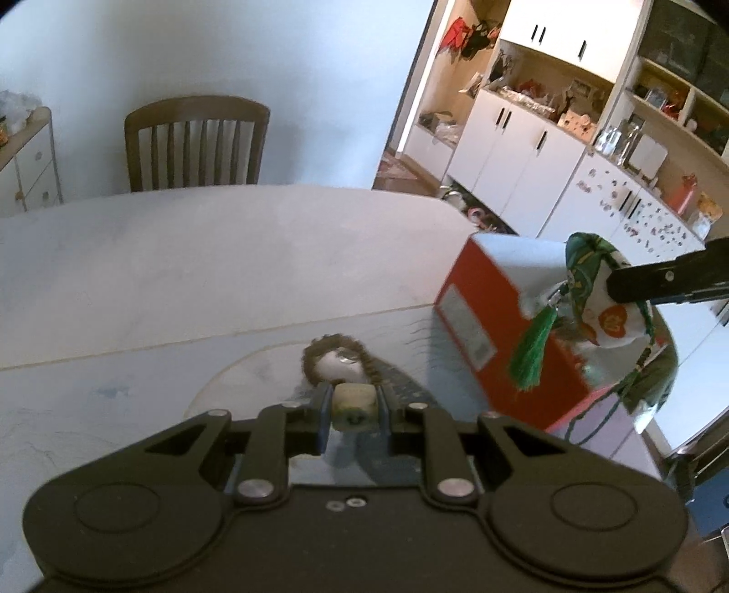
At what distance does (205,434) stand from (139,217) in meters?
0.41

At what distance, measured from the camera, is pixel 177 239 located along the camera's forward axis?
0.36 m

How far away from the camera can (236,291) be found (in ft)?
1.07

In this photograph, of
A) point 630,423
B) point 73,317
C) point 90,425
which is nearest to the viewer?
point 90,425

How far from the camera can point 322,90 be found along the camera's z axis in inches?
37.27

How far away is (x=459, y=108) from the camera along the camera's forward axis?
7.533 ft

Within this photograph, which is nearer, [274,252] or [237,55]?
[274,252]

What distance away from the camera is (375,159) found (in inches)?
49.54

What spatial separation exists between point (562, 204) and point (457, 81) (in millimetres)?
1452

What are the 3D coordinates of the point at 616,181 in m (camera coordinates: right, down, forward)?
(1.338, -0.664, 1.283)

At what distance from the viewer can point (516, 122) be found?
5.710 feet

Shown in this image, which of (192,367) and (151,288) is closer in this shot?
(192,367)

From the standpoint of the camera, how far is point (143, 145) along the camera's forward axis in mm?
728

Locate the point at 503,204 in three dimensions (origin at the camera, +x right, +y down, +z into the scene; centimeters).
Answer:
(94.4, -69.3, 200.6)

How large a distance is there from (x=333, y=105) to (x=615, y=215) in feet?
4.86

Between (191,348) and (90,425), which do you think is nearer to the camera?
(90,425)

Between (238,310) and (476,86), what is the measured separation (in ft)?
8.25

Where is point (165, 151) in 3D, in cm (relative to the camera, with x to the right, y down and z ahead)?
(-56.7, -45.8, 78.3)

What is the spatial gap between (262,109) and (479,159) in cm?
176.7

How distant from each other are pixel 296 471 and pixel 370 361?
4.17 inches

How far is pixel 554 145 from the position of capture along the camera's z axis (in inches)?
61.56

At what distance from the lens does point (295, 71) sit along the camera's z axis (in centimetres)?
85.8

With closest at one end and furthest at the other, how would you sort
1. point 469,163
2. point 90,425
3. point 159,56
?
point 90,425, point 159,56, point 469,163
